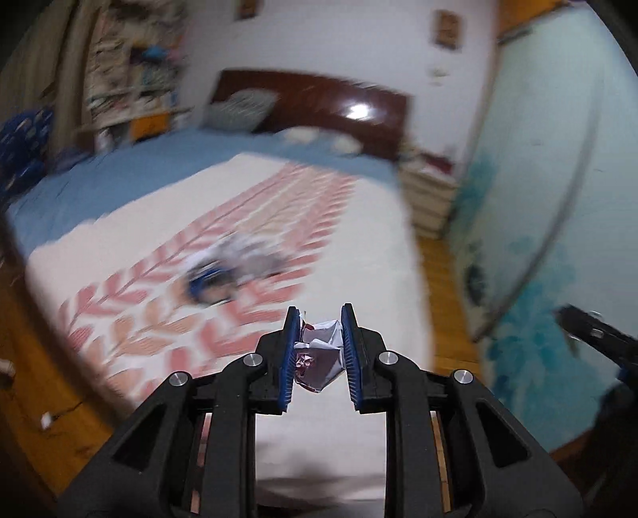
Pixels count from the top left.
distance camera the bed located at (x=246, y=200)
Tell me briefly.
Along the camera's viewing axis, the bed located at (x=246, y=200) is 0.790 metres out.
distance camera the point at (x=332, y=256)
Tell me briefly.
Along the camera's viewing axis, the point at (x=332, y=256) is 0.595 metres out.
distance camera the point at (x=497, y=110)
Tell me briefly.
Along the camera's viewing axis, the point at (x=497, y=110) is 1.255 metres out.
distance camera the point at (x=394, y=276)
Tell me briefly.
Along the camera's viewing axis, the point at (x=394, y=276) is 0.573 metres out.
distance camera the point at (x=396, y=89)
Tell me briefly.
Along the camera's viewing axis, the point at (x=396, y=89) is 1.660 metres out.
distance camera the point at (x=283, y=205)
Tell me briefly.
Along the camera's viewing axis, the point at (x=283, y=205) is 0.804 metres out.
